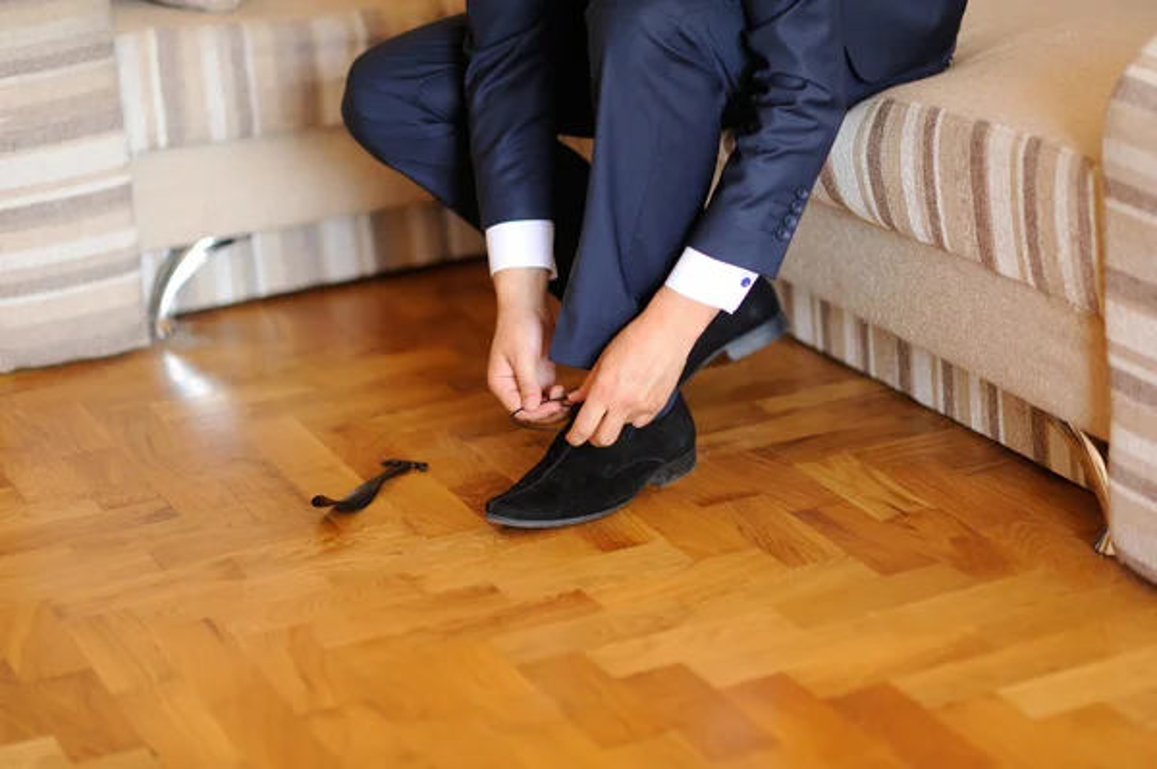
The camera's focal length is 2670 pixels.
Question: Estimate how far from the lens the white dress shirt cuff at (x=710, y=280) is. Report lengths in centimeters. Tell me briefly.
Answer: Somewhere near 323 cm.

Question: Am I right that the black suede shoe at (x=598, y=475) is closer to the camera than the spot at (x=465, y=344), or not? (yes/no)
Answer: yes

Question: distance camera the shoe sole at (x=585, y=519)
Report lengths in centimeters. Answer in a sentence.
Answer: The shoe sole at (x=585, y=519) sits about 340 cm away.

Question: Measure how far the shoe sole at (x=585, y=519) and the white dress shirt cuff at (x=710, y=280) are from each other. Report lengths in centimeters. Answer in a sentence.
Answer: My estimate is 37 cm.

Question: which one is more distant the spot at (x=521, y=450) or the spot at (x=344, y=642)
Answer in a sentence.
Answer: The spot at (x=521, y=450) is farther.

